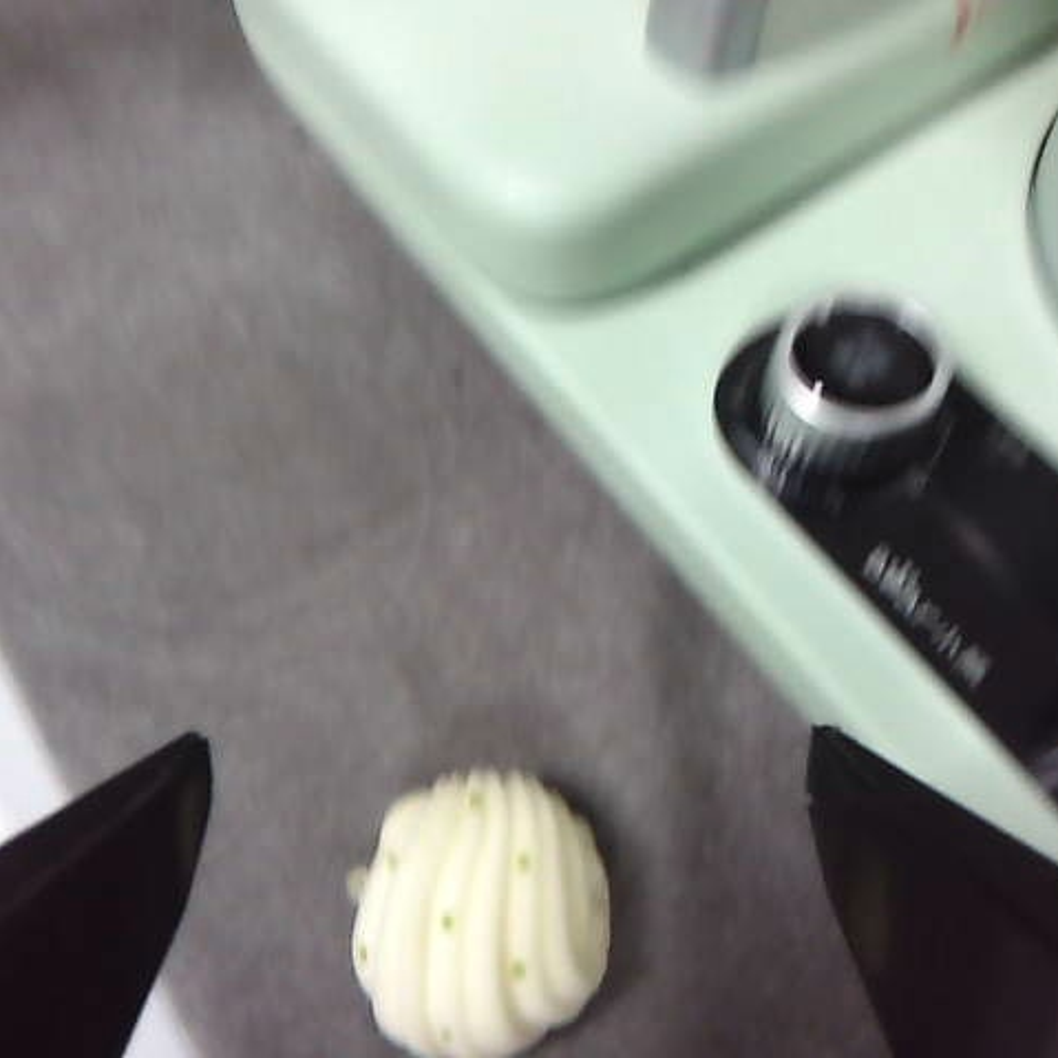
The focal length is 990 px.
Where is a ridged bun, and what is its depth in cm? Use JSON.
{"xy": [480, 904], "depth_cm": 19.7}
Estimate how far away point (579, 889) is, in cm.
20.3
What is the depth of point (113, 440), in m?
0.286
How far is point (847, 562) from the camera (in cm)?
19.2
